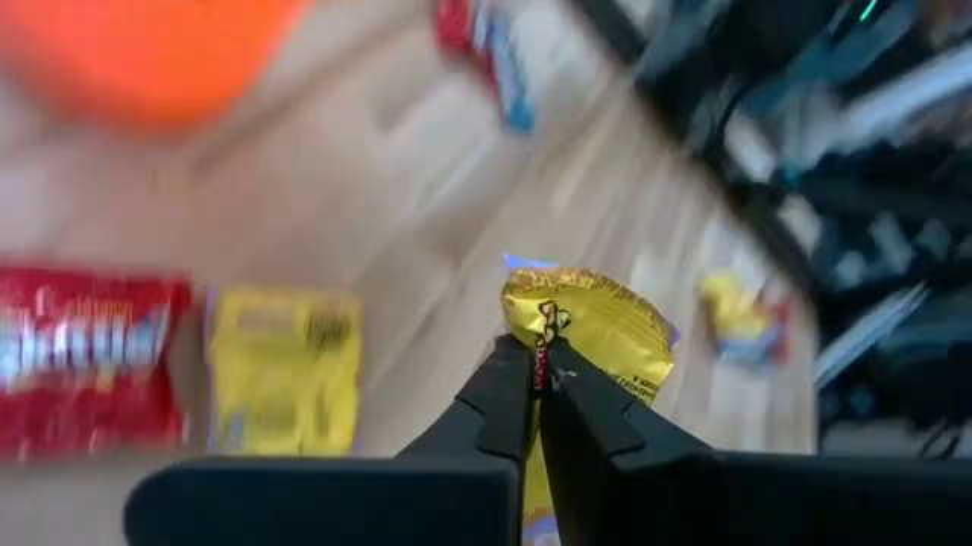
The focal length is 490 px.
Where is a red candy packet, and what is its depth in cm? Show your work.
Location: (88, 320)
Opposite edges: (95, 272), (95, 451)
Size in pixels = 451 - 272 = 179 px
Physical size ≈ 7.0 cm
Depth = focal length · physical size / size in pixels = 490 · 7.0 / 179 = 19.2 cm
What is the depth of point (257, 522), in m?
0.04
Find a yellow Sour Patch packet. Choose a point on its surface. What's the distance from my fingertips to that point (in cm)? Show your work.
Where the fingertips would meet: pixel (534, 363), depth ≈ 11.0 cm
Yellow Sour Patch packet: pixel (284, 332), depth ≈ 23.0 cm
Ahead = object depth - fingertip depth = 23.0 - 11.0 = 12.0 cm
Right of the fingertips ≈ -10.6 cm
Down from the fingertips ≈ 0.7 cm
Total distance = √(ahead² + right² + down²) = √(12.0² + (-10.6)² + 0.7²) = 16.0 cm
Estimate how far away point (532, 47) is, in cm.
45.7
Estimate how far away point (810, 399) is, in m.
0.57
